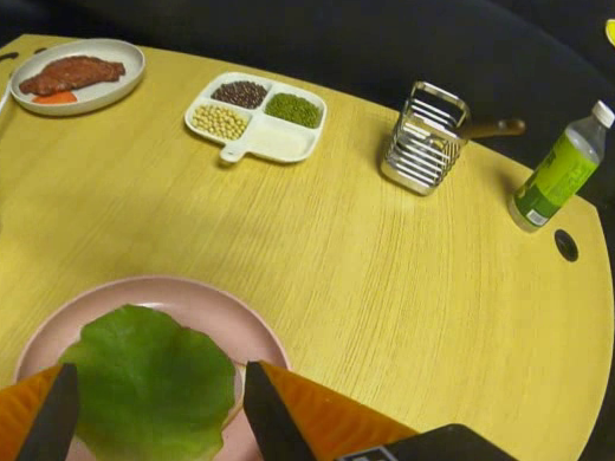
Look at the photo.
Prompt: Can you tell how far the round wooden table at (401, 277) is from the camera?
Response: 14.5in

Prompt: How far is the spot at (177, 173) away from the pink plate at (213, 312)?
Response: 7.2in

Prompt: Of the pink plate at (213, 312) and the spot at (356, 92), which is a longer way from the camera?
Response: the spot at (356, 92)

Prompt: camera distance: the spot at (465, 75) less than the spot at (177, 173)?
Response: no

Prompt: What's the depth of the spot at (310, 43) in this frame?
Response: 20.7in

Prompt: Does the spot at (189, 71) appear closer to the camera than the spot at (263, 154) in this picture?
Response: no

